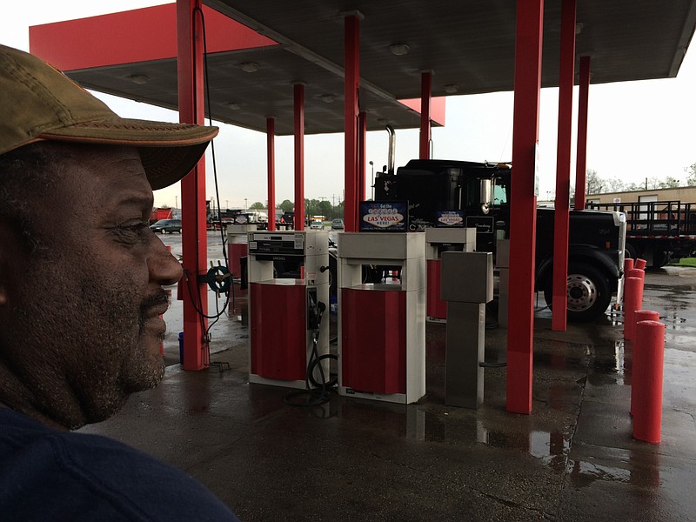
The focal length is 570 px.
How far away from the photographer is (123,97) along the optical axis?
16.8 meters

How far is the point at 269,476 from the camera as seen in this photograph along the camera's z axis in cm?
418

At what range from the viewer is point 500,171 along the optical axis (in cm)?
1167

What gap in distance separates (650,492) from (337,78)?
12.5 metres

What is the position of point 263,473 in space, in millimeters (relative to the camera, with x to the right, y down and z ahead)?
(-629, 1578, 4230)

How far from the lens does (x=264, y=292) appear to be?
6367 millimetres

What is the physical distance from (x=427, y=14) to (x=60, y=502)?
32.7 feet

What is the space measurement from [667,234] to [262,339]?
51.1 ft

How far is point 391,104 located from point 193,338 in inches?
487

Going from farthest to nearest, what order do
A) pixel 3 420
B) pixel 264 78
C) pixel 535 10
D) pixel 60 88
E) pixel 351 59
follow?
pixel 264 78, pixel 351 59, pixel 535 10, pixel 60 88, pixel 3 420

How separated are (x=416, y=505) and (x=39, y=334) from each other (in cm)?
338

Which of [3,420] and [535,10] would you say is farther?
[535,10]

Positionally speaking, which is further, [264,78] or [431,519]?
[264,78]

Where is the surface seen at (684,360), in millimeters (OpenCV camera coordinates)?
(4668, 1383, 7914)

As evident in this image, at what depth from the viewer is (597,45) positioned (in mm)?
11109

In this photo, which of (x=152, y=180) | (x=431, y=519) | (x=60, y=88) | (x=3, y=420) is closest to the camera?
(x=3, y=420)

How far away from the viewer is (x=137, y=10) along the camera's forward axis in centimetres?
1252

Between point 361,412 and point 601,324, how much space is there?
6.61 metres

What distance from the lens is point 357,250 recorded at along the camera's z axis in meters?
5.94

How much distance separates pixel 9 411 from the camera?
69 cm

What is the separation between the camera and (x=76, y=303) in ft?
2.99

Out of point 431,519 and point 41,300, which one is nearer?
point 41,300

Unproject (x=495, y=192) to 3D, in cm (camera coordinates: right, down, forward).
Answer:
(302, -140, 1168)
